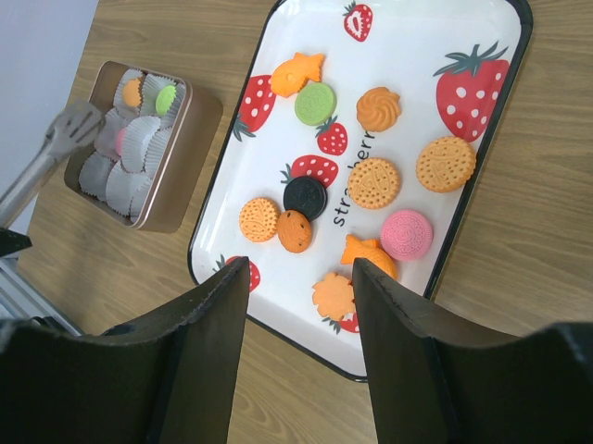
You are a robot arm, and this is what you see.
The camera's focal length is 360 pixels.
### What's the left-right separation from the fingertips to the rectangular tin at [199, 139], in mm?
left: 118 millimetres

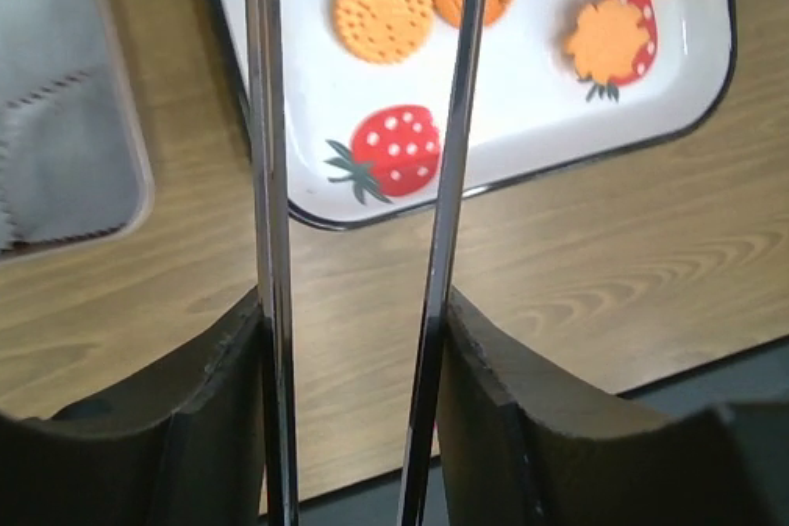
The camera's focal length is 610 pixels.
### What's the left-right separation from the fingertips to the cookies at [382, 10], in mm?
right: 13 millimetres

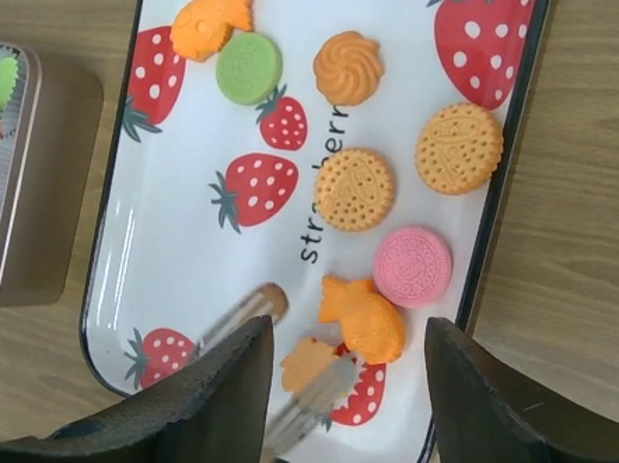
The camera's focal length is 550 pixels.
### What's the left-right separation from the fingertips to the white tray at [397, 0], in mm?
right: 30 millimetres

